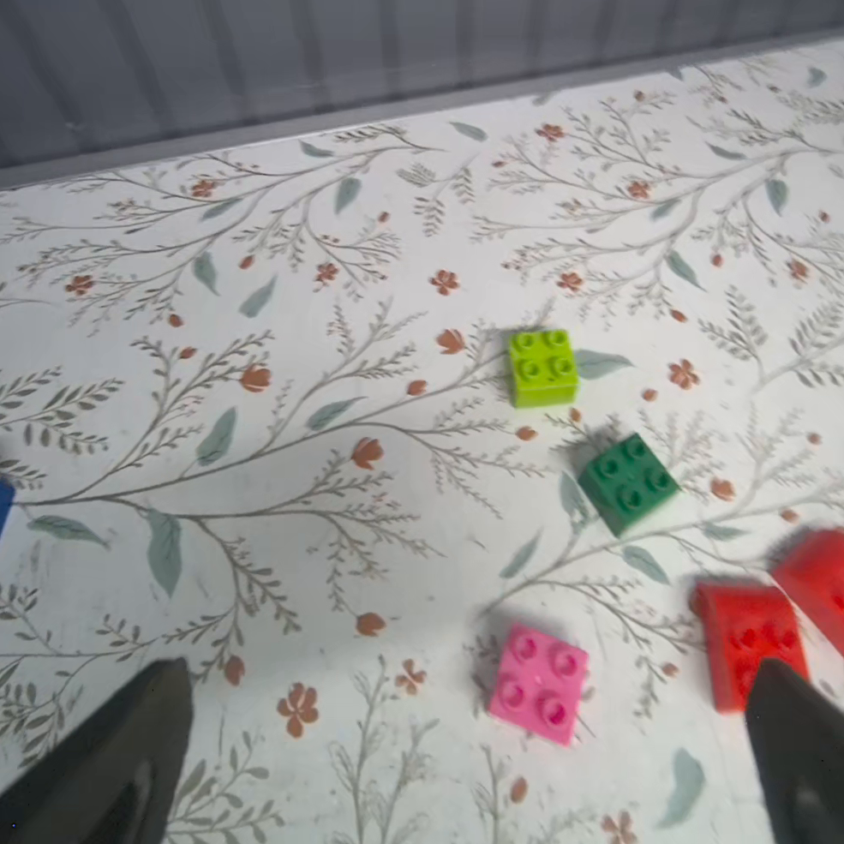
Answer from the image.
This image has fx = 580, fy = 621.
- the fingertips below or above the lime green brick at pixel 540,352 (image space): Below
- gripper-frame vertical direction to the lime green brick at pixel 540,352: Down
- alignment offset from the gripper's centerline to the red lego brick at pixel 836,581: 15.7 cm right, then 9.8 cm down
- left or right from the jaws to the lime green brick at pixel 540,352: Right
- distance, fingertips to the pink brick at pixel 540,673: 14.3 cm
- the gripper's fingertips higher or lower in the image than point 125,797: Higher
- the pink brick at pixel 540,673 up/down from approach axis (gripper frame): 11.2 cm down
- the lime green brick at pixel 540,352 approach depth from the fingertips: 20.1 cm
